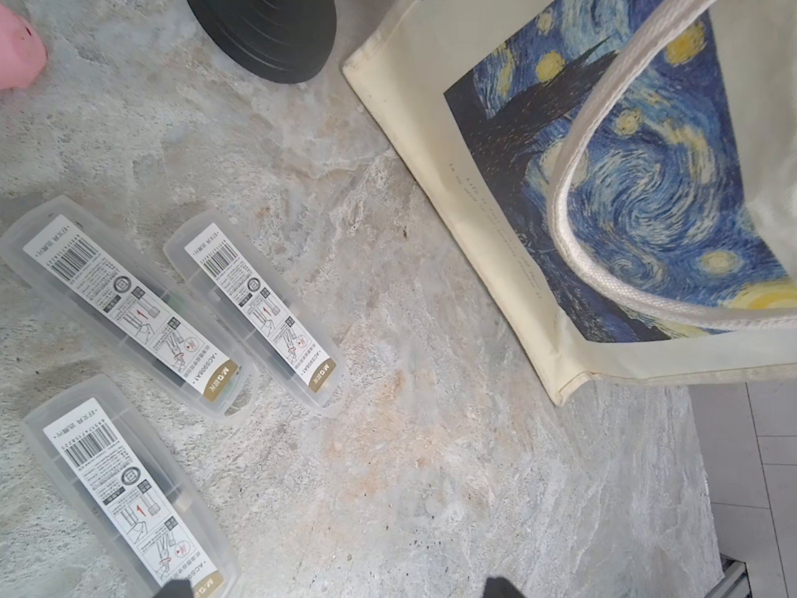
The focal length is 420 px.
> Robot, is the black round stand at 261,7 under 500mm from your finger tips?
yes
